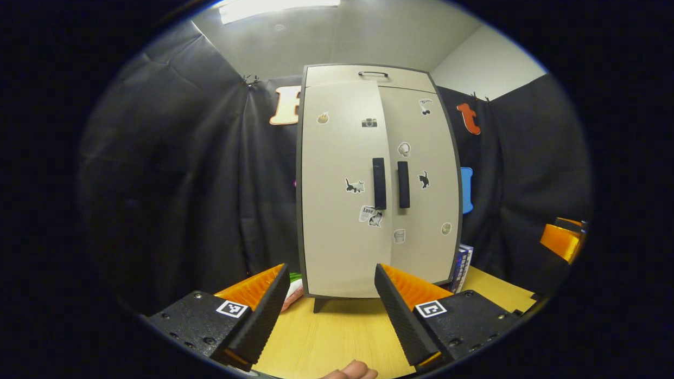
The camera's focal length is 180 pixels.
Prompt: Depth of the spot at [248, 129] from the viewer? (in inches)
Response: around 32.9 in

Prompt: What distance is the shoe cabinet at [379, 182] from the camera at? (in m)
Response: around 0.427 m

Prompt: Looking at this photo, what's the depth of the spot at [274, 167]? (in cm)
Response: around 85.6 cm

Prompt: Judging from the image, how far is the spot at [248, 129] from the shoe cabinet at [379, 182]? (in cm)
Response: around 82.0 cm

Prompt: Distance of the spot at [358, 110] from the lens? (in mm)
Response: around 460 mm

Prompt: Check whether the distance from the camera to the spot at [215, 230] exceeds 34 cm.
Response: yep

